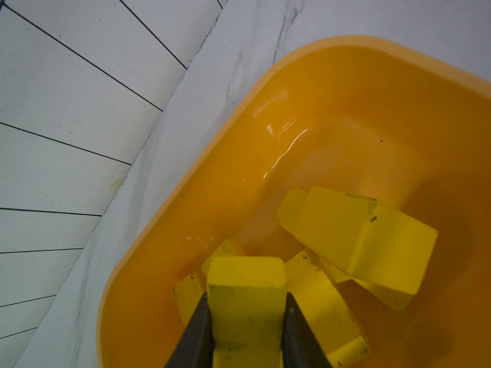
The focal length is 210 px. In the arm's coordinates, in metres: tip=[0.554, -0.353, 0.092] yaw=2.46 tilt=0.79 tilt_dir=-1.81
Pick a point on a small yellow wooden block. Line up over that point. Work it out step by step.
Small yellow wooden block: pixel (245, 273)
Spot straight below the gripper: (243, 301)
Gap right in the picture ~ 0.009 m
Gap up in the picture ~ 0.014 m
Picture right, in the arm's axes = (cos(yaw), sin(yaw)) = (cos(2.46), sin(2.46)) = (-0.777, 0.630)
Picture up, in the arm's axes = (-sin(yaw), cos(yaw)) = (-0.630, -0.777)
Move = gap right * picture right + gap up * picture up = 0.009 * (-0.777, 0.630) + 0.014 * (-0.630, -0.777) = (-0.016, -0.005) m
Target = tip + move = (0.554, -0.353) + (-0.016, -0.005) = (0.538, -0.358) m
Distance to move = sqrt((-0.016)**2 + (-0.005)**2) = 0.017 m
Lined up already (within 0.02 m)? 0.017 < 0.02, so yes
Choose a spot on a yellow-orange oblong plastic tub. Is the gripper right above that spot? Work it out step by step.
Yellow-orange oblong plastic tub: pixel (354, 47)
Spot straight below the gripper: (243, 301)
Gap right in the picture ~ 0.059 m
Gap up in the picture ~ 0.115 m
Picture right, in the arm's axes = (cos(yaw), sin(yaw)) = (cos(2.46), sin(2.46)) = (-0.777, 0.630)
Picture up, in the arm's axes = (-sin(yaw), cos(yaw)) = (-0.630, -0.777)
Move = gap right * picture right + gap up * picture up = 0.059 * (-0.777, 0.630) + 0.115 * (-0.630, -0.777) = (-0.118, -0.052) m
Target = tip + move = (0.554, -0.353) + (-0.118, -0.052) = (0.436, -0.405) m
Distance to move = sqrt((-0.118)**2 + (-0.052)**2) = 0.129 m
Lined up (within 0.02 m)? 0.129 >= 0.02, so no
